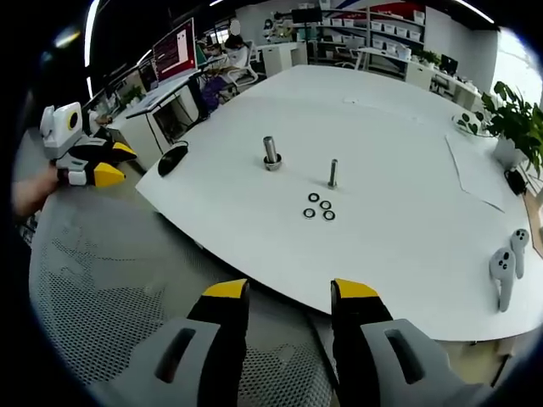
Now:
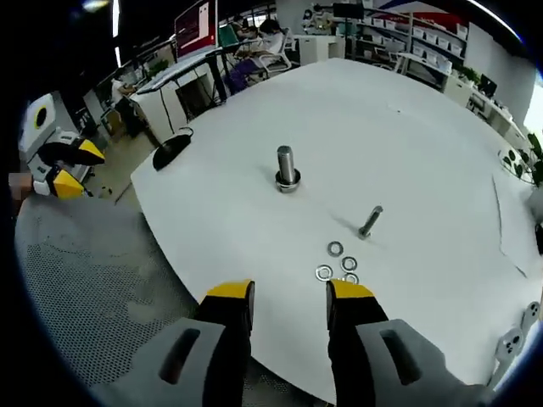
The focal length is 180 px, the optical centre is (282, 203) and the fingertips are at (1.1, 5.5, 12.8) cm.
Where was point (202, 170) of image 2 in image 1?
[204, 169]
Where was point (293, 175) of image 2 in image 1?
[275, 157]
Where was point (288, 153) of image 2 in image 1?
[270, 140]
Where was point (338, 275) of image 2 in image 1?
[319, 213]
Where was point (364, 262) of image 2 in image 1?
[336, 203]
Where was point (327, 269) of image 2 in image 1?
[310, 211]
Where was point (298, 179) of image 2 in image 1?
[279, 159]
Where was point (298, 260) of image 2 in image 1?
[288, 209]
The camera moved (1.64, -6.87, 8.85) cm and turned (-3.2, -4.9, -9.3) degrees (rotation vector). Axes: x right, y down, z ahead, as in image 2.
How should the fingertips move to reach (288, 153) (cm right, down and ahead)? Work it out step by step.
Same point in image 1: (270, 140)
Lens distortion: too large to triangulate
Depth by eye ≈ 20.5 cm
Right of the camera ≈ 0.6 cm
Down from the camera ≈ -5.9 cm
Offset = (right, down, depth) - fingertips = (0.6, -5.9, 20.5) - (1.1, 5.5, 12.8) = (-0.5, -11.4, 7.7) cm
Would the fingertips close on that exact spot? no
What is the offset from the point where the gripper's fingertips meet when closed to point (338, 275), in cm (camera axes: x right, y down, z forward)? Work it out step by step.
Same point in image 1: (319, 213)
Lens distortion: too large to triangulate
Depth by eye ≈ 18.3 cm
Right of the camera ≈ 6.2 cm
Down from the camera ≈ 8.1 cm
Offset = (right, down, depth) - fingertips = (6.2, 8.1, 18.3) - (1.1, 5.5, 12.8) = (5.1, 2.6, 5.5) cm
Would the fingertips close on that exact spot? no
